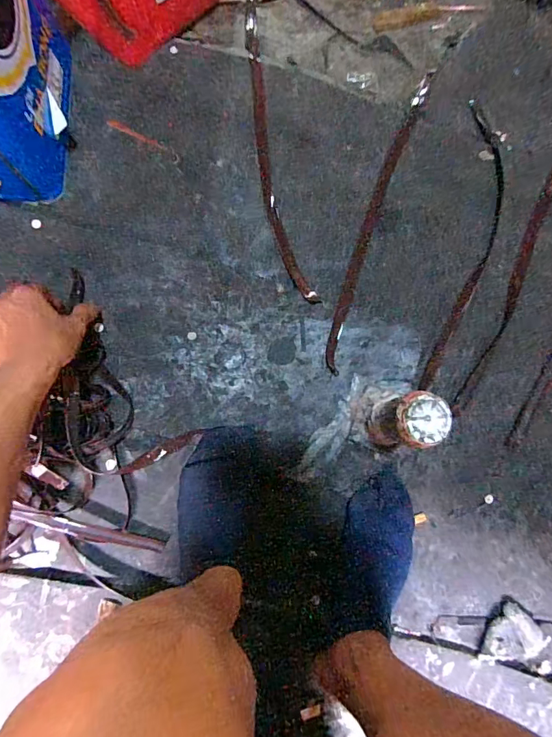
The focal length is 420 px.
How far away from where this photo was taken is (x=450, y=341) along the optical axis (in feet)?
1.893

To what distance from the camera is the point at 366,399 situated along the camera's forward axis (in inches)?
21.86

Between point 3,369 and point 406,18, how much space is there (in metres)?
0.753

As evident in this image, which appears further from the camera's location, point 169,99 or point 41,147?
point 169,99

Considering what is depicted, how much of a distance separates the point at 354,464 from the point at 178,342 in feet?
0.924

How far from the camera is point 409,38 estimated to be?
2.106 feet

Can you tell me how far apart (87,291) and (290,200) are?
299mm

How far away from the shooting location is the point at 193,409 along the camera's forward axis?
1.787ft

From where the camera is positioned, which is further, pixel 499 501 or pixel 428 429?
pixel 499 501

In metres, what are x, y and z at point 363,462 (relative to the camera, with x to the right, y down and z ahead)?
(0.115, 0.124, 0.554)

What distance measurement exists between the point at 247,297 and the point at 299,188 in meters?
0.172

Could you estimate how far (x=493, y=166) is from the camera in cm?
58.8

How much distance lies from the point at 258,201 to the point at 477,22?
0.455 meters

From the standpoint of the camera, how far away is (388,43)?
636 mm

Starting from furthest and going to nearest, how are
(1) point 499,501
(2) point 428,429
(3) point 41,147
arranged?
(1) point 499,501, (3) point 41,147, (2) point 428,429

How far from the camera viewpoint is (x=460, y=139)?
1.980 feet

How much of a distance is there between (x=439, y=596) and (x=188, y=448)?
0.379m

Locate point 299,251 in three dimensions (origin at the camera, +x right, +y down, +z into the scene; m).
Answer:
(0.033, -0.161, 0.579)

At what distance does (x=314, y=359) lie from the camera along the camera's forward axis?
56.4 centimetres

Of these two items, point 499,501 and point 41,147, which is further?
point 499,501

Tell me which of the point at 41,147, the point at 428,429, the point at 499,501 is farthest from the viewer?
the point at 499,501

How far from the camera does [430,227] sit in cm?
58.1

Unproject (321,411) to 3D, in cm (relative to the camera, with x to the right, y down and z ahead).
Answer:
(6.0, 5.8, 56.1)
